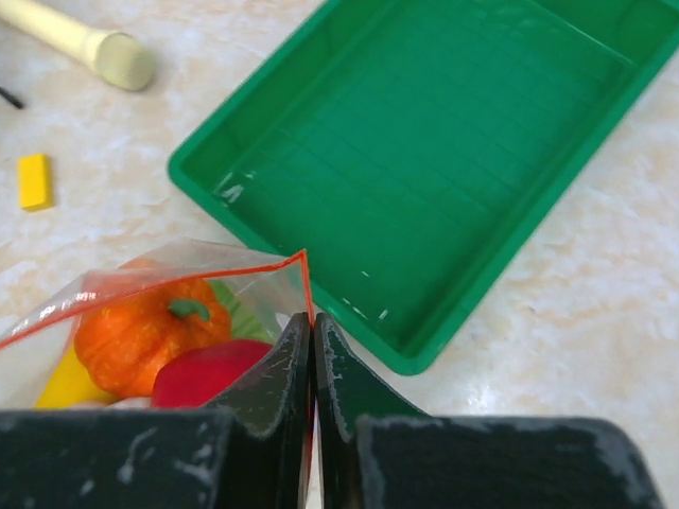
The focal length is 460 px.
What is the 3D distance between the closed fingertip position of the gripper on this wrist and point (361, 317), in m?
0.23

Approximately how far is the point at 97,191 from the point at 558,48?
447 mm

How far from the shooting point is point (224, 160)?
1.285 ft

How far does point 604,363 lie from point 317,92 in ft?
1.09

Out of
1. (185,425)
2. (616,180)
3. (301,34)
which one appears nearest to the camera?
(185,425)

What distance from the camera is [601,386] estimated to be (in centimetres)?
35.6

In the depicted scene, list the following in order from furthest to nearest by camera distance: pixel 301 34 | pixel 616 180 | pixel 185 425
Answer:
pixel 616 180, pixel 301 34, pixel 185 425

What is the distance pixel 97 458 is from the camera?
0.101 feet

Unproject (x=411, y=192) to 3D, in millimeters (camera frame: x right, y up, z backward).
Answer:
(61, 54, -399)

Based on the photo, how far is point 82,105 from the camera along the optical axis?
434 millimetres

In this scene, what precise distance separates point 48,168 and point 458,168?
1.221 feet

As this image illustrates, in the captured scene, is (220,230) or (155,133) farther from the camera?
(155,133)

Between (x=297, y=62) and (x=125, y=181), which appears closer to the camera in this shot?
(x=297, y=62)

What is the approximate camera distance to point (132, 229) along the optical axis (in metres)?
0.40

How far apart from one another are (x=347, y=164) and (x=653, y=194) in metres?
0.26

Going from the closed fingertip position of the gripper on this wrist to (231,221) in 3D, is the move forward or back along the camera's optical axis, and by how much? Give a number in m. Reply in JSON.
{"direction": "forward", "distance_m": 0.185}

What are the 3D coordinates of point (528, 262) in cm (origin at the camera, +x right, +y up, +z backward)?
(15.6, -0.7, -38.3)

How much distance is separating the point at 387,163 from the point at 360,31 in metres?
0.14

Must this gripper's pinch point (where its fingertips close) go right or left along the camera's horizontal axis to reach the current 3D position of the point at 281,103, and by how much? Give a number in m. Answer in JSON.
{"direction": "left", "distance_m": 0.043}

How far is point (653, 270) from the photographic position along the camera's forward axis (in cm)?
37.8

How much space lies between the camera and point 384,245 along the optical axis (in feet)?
1.27

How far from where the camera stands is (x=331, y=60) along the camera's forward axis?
427mm

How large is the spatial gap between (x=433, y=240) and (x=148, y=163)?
0.872 ft

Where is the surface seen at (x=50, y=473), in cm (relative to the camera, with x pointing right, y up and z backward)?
(-1.9, -1.5, -3.0)

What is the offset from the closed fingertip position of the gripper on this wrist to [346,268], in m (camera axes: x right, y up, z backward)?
(0.014, 0.010, -0.235)

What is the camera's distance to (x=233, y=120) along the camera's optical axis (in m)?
0.37

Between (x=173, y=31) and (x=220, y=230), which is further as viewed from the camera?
(x=173, y=31)
